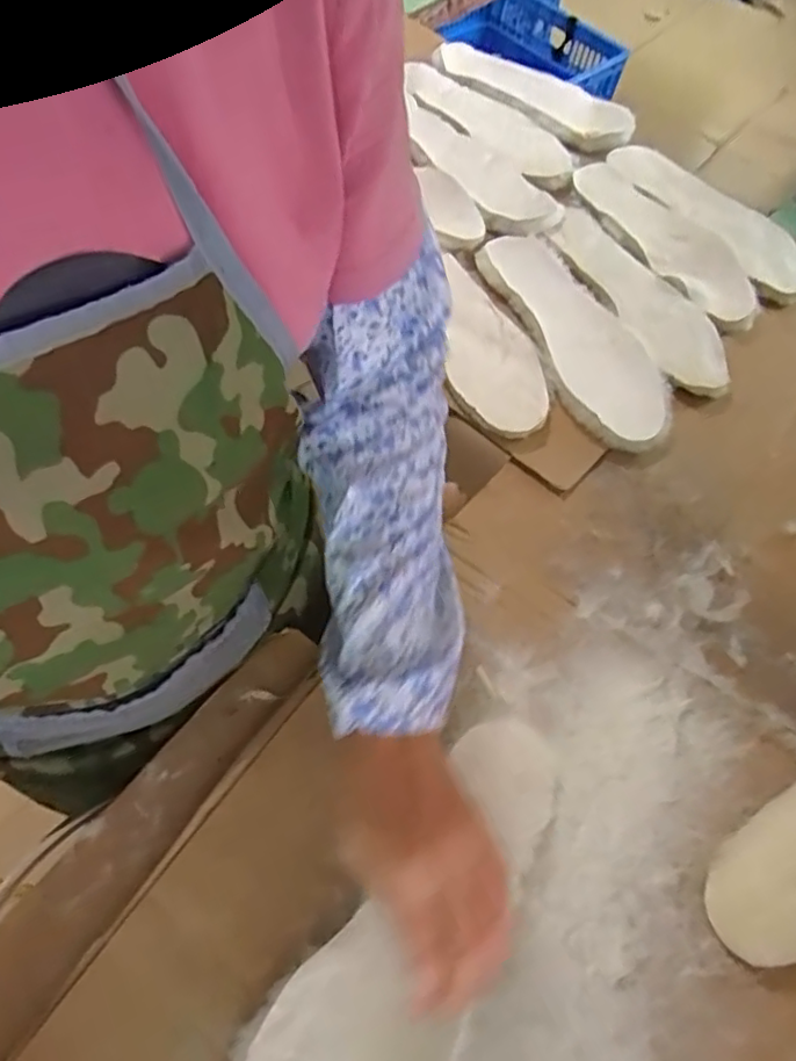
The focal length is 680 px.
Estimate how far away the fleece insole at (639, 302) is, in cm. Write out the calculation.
Edges: (565, 208), (726, 391)
Actual span ≈ 26.0 cm
Span in pixels = √((726 - 565)² + (391 - 208)²) = 244 px
Depth = focal length × actual span / span in pixels = 680 × 26.0 / 244 = 72.5 cm
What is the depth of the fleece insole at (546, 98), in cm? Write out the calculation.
Edges: (435, 53), (630, 139)
Actual span ≈ 27.7 cm
Span in pixels = √((630 - 435)² + (139 - 53)²) = 213 px
Depth = focal length × actual span / span in pixels = 680 × 27.7 / 213 = 88.4 cm
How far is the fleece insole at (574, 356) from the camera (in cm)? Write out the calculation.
Edges: (503, 236), (651, 449)
Actual span ≈ 26.0 cm
Span in pixels = √((651 - 503)² + (449 - 236)²) = 259 px
Depth = focal length × actual span / span in pixels = 680 × 26.0 / 259 = 68.3 cm
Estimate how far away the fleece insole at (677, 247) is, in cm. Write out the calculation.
Edges: (582, 166), (756, 316)
Actual span ≈ 26.2 cm
Span in pixels = √((756 - 582)² + (316 - 166)²) = 230 px
Depth = focal length × actual span / span in pixels = 680 × 26.2 / 230 = 77.5 cm
